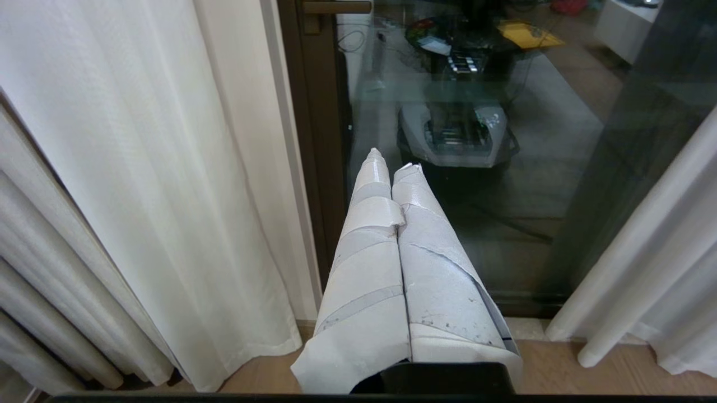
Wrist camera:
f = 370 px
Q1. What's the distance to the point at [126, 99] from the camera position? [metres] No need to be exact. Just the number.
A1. 0.58

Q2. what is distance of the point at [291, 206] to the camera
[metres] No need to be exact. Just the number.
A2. 0.89

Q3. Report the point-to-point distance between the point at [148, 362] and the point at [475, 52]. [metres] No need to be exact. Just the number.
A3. 1.17

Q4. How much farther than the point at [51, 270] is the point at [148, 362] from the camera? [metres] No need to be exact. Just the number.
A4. 0.29

